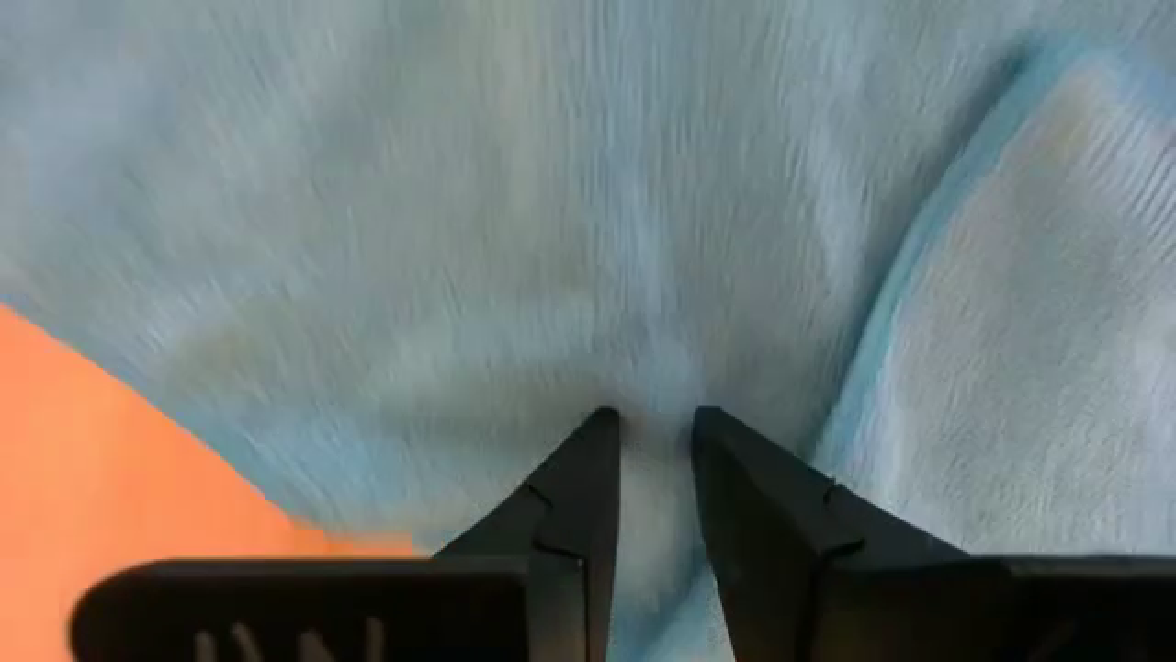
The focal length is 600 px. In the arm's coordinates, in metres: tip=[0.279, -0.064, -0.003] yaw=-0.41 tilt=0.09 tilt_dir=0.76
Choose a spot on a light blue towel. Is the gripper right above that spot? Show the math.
Light blue towel: pixel (655, 405)
Where the gripper would land: (646, 434)
Gap right in the image ≈ 0.001 m
Gap up in the image ≈ 0.006 m
Image right, in the arm's axes = (cos(yaw), sin(yaw)) = (cos(-0.41), sin(-0.41)) = (0.917, -0.399)
Image up, in the arm's axes = (-sin(yaw), cos(yaw)) = (0.399, 0.917)
Move = gap right · image right + gap up · image up = 0.001 · (0.917, -0.399) + 0.006 · (0.399, 0.917) = (0.003, 0.005) m
Goal = tip + move = (0.279, -0.064) + (0.003, 0.005) = (0.282, -0.059) m
Length of the move = √(0.003² + 0.005²) = 0.006 m
Lined up (within 0.02 m)? 0.006 < 0.02, so yes
